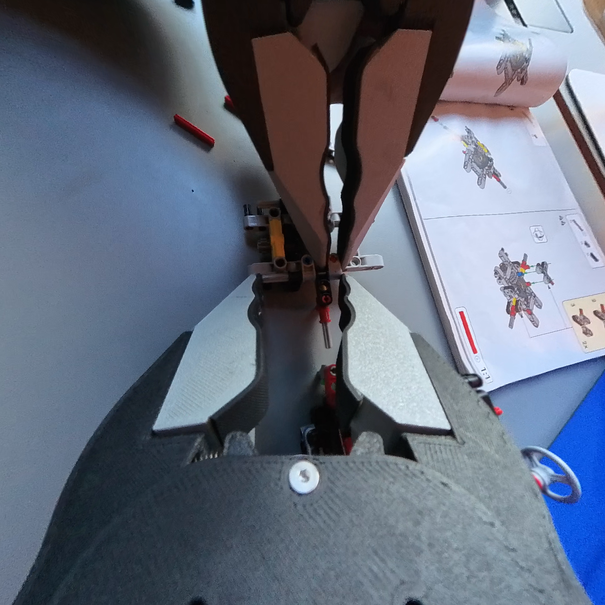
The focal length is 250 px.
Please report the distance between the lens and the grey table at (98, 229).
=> 0.151 meters.
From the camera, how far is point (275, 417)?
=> 0.146 meters.
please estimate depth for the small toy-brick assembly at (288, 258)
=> 0.161 meters.
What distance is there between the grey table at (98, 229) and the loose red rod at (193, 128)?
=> 0.093 meters.
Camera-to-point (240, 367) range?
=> 0.079 meters.
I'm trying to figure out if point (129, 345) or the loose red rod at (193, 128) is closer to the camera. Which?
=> Point (129, 345).
